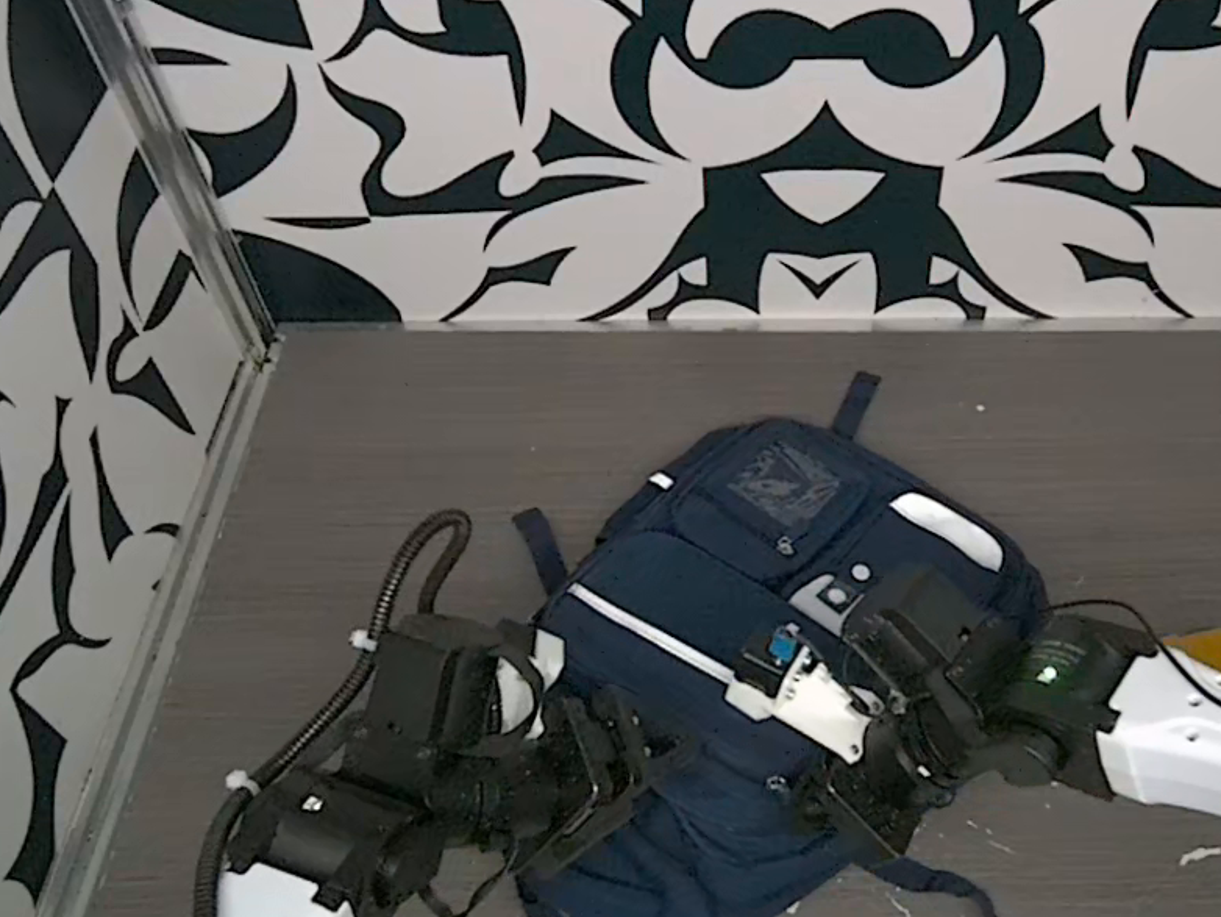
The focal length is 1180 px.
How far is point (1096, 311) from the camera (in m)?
1.285
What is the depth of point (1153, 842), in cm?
89.2
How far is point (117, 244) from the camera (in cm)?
104.5
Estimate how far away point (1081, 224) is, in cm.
120.2
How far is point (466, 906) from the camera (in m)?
0.656
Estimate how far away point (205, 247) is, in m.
1.179
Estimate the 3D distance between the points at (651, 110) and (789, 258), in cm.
21.9
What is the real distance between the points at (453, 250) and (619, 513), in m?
0.359
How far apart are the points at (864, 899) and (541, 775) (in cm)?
29.7
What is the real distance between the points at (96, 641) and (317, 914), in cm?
61.6
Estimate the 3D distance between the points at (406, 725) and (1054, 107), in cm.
81.3
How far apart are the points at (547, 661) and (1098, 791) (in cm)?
35.9
